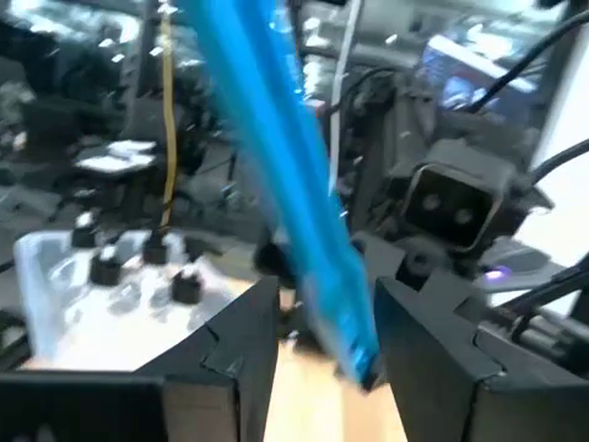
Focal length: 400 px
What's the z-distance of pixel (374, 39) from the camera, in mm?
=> I'd say 3295 millimeters.
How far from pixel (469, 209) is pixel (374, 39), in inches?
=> Just about 136.6 inches.
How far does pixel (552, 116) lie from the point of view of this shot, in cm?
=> Depth: 316.2 centimeters.
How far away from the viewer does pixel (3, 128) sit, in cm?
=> Approximately 211.7 centimeters.
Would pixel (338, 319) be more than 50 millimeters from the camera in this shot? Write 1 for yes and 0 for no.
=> 1
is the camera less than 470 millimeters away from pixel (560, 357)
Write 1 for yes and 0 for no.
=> 1
